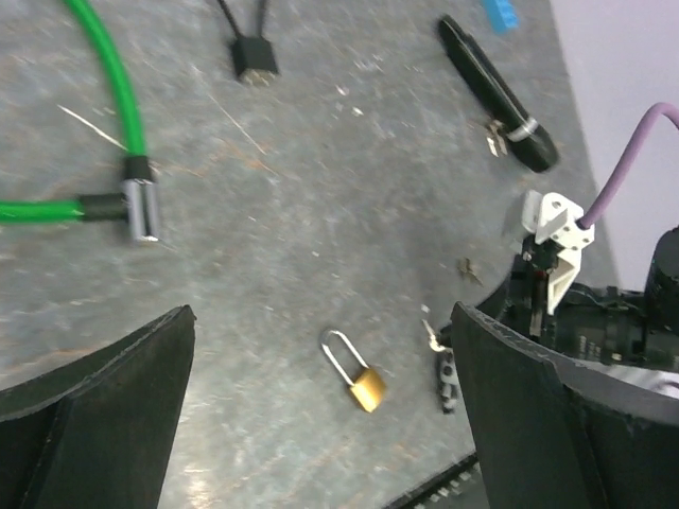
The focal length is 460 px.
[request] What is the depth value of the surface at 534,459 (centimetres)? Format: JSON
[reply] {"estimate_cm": 9.0}
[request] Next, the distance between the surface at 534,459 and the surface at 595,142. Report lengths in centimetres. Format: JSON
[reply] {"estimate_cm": 81.3}
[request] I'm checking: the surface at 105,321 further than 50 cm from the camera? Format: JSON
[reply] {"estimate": false}
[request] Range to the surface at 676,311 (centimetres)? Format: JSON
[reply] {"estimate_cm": 27.8}
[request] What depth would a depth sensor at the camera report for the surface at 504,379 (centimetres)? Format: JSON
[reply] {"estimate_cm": 10.4}
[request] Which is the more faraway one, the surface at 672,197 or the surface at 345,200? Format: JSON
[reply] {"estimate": "surface at 672,197"}
